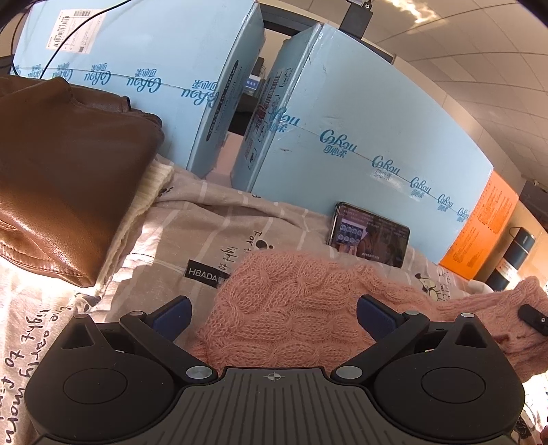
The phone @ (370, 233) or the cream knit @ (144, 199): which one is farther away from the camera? My answer is the phone.
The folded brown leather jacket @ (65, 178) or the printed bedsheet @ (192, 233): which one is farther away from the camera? My answer is the printed bedsheet.
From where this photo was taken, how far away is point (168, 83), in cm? Roughly 25.6 cm from the viewpoint.
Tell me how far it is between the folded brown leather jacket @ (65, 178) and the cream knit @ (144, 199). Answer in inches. I'd say 3.5 in.
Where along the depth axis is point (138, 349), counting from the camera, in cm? 7.0 cm, roughly.
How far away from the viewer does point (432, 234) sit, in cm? Roughly 44.1 cm from the viewpoint.
